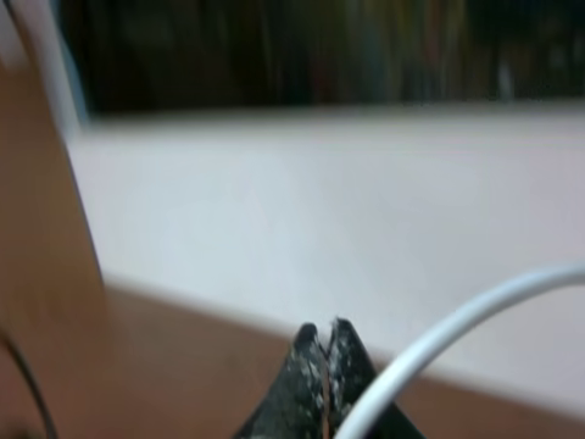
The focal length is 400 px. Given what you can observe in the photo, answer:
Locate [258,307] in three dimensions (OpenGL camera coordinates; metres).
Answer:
(-0.063, -0.170, -0.766)

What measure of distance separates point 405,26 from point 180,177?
1.556 feet

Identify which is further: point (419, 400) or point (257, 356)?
point (257, 356)

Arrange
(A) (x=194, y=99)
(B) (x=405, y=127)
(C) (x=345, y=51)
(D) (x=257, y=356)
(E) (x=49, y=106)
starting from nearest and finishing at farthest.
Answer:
(B) (x=405, y=127)
(C) (x=345, y=51)
(D) (x=257, y=356)
(A) (x=194, y=99)
(E) (x=49, y=106)

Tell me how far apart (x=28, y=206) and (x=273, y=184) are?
0.579 metres

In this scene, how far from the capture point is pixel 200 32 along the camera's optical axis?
697 millimetres

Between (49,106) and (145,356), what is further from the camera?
(49,106)

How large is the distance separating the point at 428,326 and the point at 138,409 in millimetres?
451

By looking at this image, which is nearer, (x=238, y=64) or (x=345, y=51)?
(x=345, y=51)

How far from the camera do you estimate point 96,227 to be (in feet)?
3.184

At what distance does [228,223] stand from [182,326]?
241 millimetres

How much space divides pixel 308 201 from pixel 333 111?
145mm

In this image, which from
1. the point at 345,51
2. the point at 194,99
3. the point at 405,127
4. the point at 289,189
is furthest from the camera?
the point at 194,99

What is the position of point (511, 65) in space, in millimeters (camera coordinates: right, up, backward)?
(269, 189, -466)

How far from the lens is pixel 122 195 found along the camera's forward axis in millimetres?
880

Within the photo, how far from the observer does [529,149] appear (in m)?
0.446

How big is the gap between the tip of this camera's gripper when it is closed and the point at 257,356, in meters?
0.627

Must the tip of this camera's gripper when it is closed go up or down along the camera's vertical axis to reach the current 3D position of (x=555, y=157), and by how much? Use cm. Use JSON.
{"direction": "up", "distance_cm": 10.5}

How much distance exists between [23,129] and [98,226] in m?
0.253

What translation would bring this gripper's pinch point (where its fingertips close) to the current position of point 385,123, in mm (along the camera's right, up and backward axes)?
(122, 164, -435)

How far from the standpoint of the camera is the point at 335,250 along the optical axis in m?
0.631

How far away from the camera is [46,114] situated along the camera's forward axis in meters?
0.885

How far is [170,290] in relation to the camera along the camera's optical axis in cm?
89.4

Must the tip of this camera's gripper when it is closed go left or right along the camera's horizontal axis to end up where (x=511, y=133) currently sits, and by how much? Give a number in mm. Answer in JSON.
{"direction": "right", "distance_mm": 254}

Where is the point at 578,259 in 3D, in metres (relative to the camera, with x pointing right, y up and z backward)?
(0.341, -0.047, -0.449)

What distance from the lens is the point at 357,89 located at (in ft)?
1.883

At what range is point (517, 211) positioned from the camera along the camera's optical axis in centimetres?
47.1
